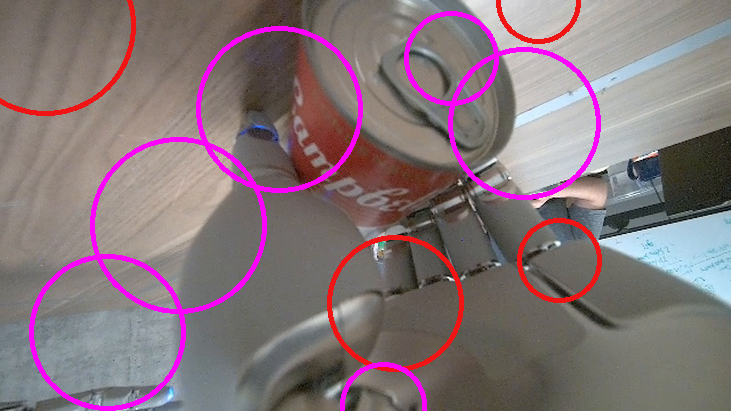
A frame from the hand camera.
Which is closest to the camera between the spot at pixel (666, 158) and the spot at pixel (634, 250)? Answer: the spot at pixel (666, 158)
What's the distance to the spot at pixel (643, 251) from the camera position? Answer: 1.45 m
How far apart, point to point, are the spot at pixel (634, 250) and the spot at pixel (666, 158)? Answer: 1.27 m
